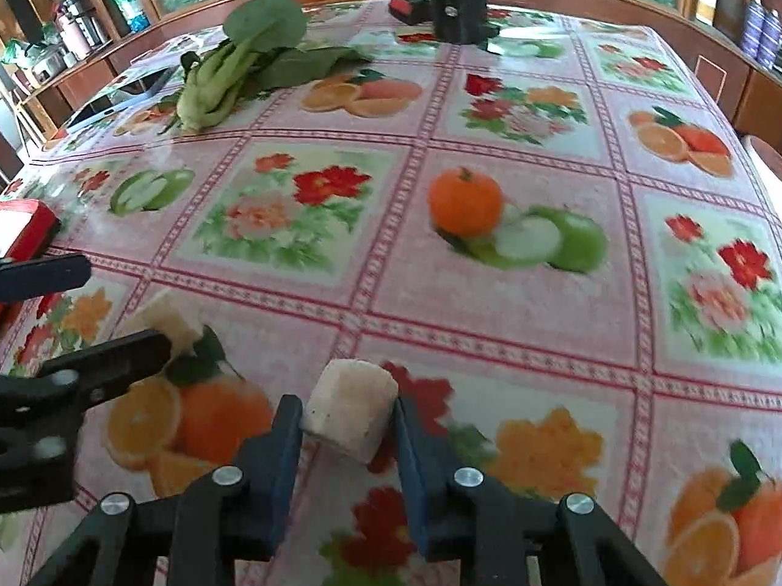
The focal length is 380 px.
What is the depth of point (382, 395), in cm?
11.1
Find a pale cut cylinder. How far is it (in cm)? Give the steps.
Position in the image: (350, 401)
Edge pixels: (332, 445), (373, 364)
Apparent span = sqrt((373 - 332)^2 + (445 - 364)^2) = 91 px
True span: about 2.8 cm
Distance = focal length * true span / apparent span = 380 * 2.8 / 91 = 11.7 cm
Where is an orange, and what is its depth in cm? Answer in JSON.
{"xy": [463, 198], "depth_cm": 14.4}
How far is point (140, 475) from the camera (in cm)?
13.3
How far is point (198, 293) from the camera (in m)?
0.174
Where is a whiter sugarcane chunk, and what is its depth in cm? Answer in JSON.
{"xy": [177, 319], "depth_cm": 14.5}
